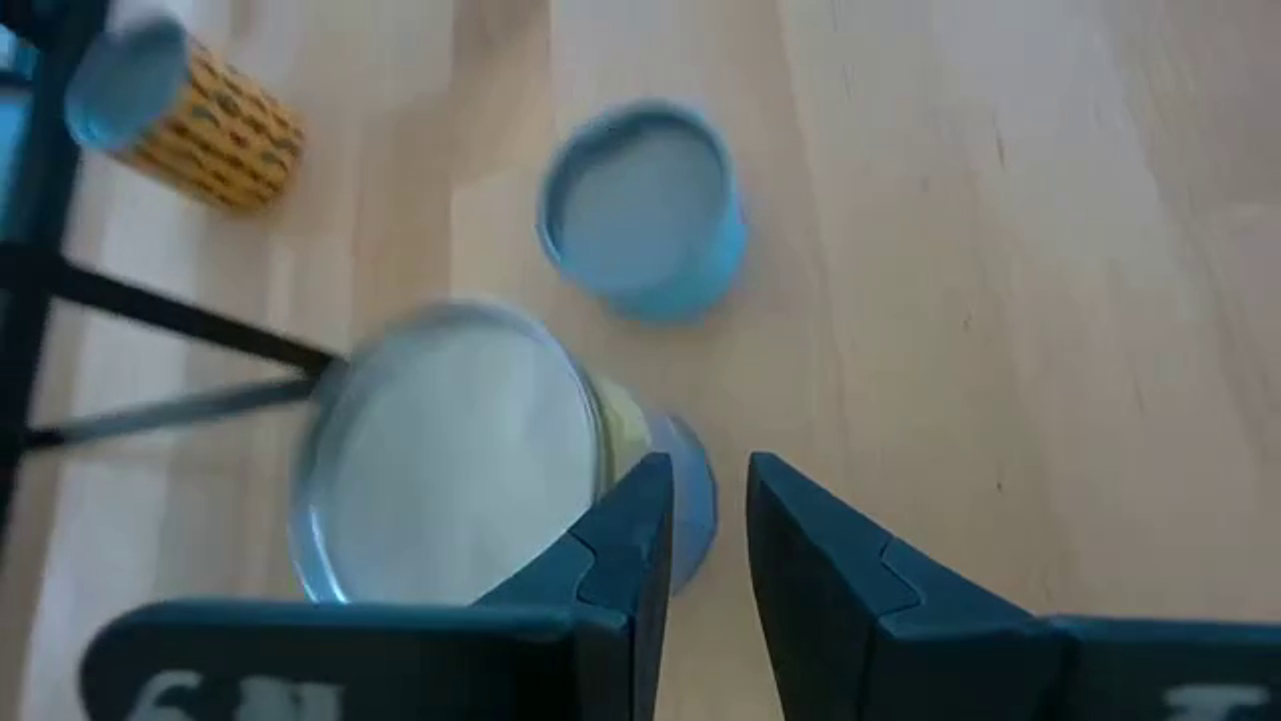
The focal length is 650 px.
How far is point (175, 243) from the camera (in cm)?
31.8
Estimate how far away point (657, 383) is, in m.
0.216
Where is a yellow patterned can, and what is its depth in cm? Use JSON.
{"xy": [167, 109], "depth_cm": 25.3}
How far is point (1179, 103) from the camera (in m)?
0.185
